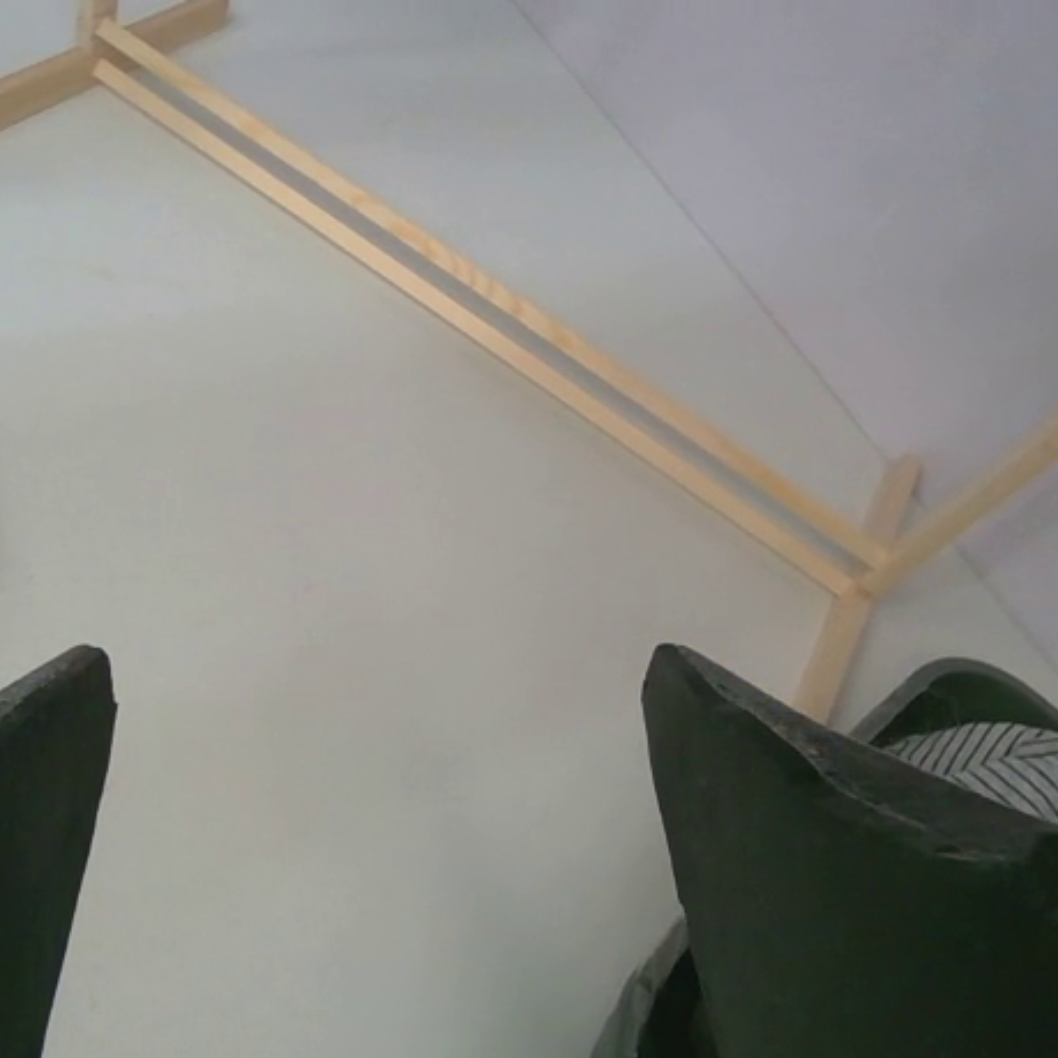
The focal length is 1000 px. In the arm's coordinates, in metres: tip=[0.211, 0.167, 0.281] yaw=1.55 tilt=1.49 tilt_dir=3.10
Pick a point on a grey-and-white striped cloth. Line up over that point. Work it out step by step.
Grey-and-white striped cloth: pixel (1038, 771)
Spot straight below the gripper: (204, 995)
Offset right in the picture ~ 0.331 m
Offset up in the picture ~ 0.085 m
Picture right, in the arm's axes = (cos(yaw), sin(yaw)) = (cos(1.55), sin(1.55)) = (0.021, 1.000)
Picture up, in the arm's axes = (-sin(yaw), cos(yaw)) = (-1.000, 0.021)
Move = offset right * picture right + offset up * picture up = 0.331 * (0.021, 1.000) + 0.085 * (-1.000, 0.021) = (-0.078, 0.333) m
Target = tip + move = (0.211, 0.167) + (-0.078, 0.333) = (0.133, 0.500) m
Length of the move = sqrt((-0.078)**2 + 0.333**2) = 0.342 m
Lined up already (within 0.02 m)? 0.342 >= 0.02, so no
